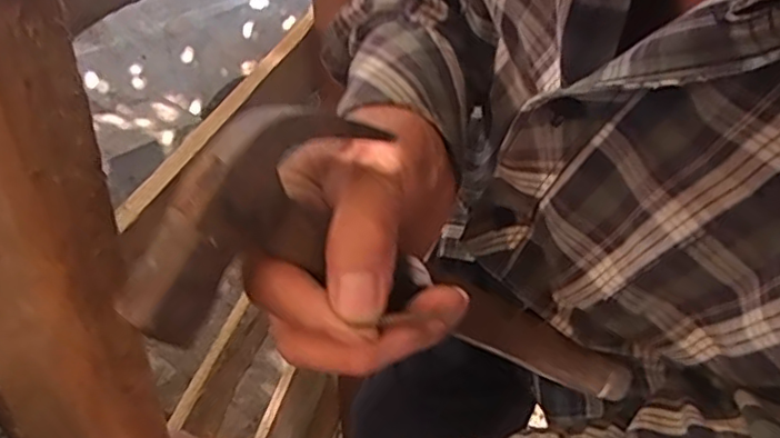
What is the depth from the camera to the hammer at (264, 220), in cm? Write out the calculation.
Edges: (116, 308), (631, 373)
Physical size across the view ≈ 24.9 cm
Apparent size = √((631 - 116)² + (373 - 308)²) = 519 px
Focal length ≈ 660 px
Depth = focal length · physical size / apparent size = 660 · 24.9 / 519 = 31.7 cm
